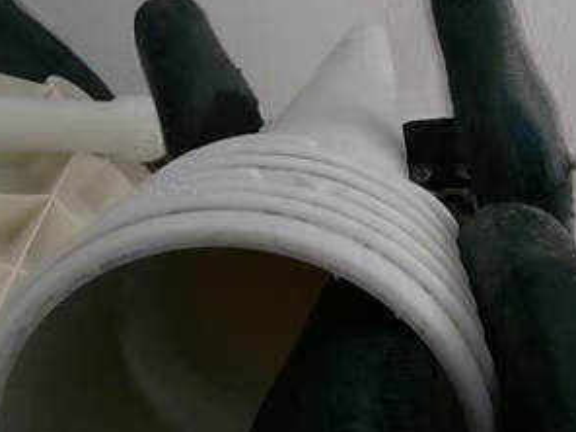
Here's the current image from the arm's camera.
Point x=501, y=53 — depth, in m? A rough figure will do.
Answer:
0.12
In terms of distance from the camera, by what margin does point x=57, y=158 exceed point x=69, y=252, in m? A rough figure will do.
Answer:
0.49
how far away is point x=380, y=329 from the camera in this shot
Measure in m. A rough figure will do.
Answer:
0.06
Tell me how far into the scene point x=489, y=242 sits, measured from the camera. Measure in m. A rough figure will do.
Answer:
0.08
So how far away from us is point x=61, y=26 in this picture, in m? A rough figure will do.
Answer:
0.87
